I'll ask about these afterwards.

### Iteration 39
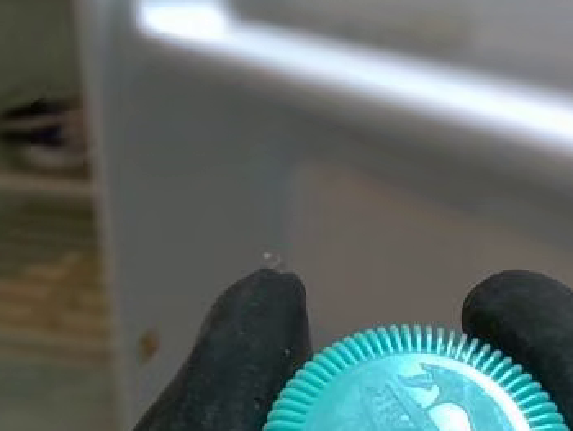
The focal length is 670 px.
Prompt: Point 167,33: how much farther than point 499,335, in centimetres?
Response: 16.5cm


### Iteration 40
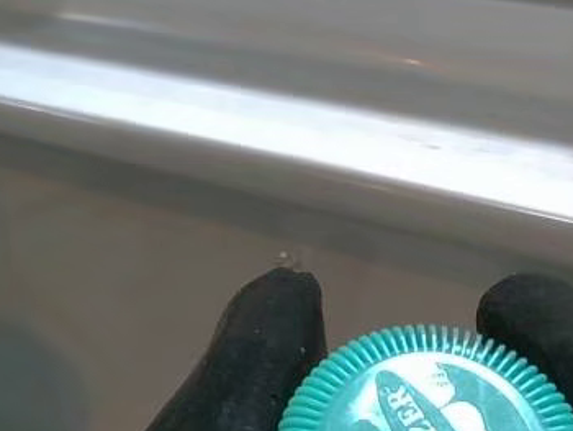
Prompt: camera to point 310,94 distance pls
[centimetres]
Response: 15.5cm


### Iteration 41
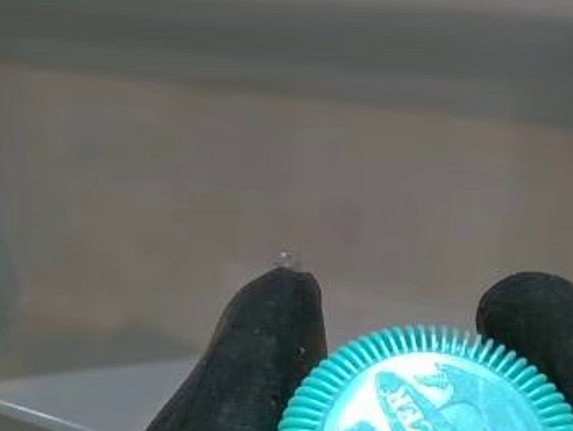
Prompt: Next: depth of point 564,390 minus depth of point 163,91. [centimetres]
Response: -17.9cm

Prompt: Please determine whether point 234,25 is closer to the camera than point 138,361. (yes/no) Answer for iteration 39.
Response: yes

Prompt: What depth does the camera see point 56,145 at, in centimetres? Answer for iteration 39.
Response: 55.9cm

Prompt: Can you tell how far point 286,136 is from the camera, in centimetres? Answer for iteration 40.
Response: 14.9cm

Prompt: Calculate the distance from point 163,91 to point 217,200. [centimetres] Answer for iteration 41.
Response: 4.9cm

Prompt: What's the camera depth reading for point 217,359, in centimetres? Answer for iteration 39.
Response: 7.3cm

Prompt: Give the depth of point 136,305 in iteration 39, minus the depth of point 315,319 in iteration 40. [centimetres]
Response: 21.5cm

